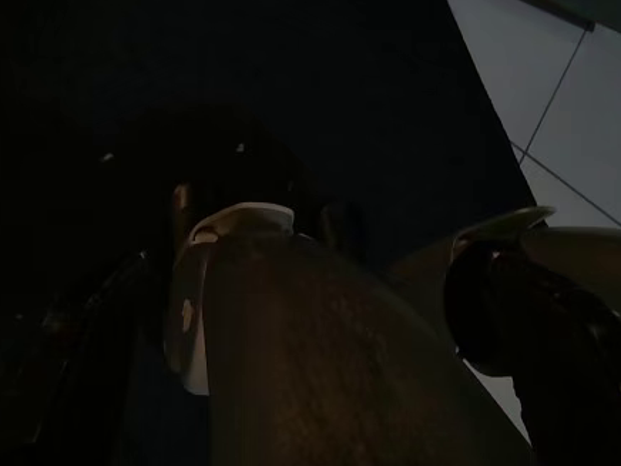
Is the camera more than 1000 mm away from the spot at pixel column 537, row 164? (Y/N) N
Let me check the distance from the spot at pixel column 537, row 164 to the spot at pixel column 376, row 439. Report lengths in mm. Just about 803 mm.
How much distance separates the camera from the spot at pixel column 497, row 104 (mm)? It's 792 mm away.
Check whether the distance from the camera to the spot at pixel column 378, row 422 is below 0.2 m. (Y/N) Y
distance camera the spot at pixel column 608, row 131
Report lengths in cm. About 87.5 cm.
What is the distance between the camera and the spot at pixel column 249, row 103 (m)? Depth: 0.637 m.
